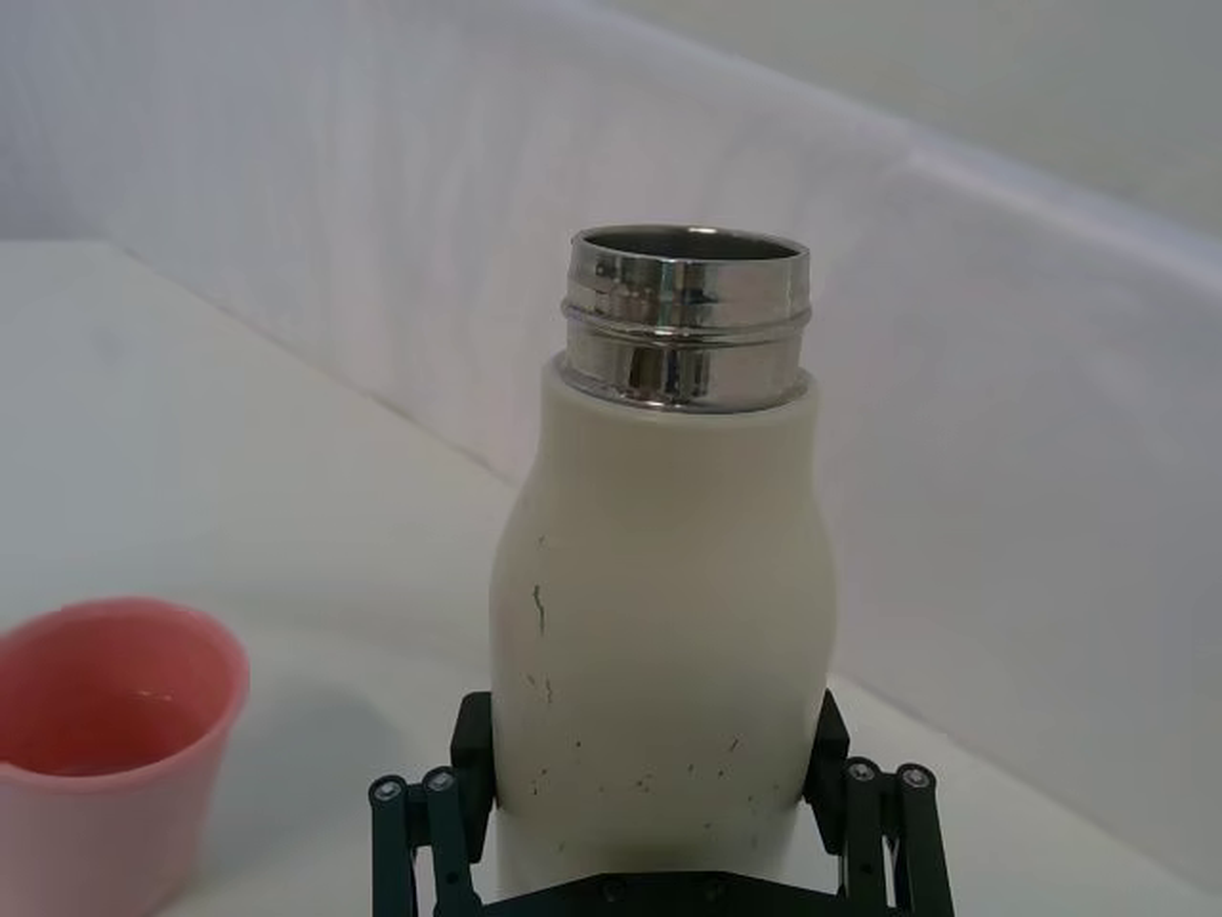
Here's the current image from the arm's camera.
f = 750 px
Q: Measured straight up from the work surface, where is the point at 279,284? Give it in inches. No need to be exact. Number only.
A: 2
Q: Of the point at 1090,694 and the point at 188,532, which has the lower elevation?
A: point at 188,532
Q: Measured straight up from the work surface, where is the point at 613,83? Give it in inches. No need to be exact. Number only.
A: 10
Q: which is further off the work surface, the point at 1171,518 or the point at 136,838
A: point at 1171,518
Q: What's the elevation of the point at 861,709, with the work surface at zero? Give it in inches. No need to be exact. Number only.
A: 0
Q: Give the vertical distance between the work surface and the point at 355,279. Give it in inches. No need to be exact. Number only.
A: 3
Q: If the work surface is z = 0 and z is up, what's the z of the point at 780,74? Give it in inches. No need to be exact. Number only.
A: 12
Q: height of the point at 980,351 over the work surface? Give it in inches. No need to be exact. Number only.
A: 8
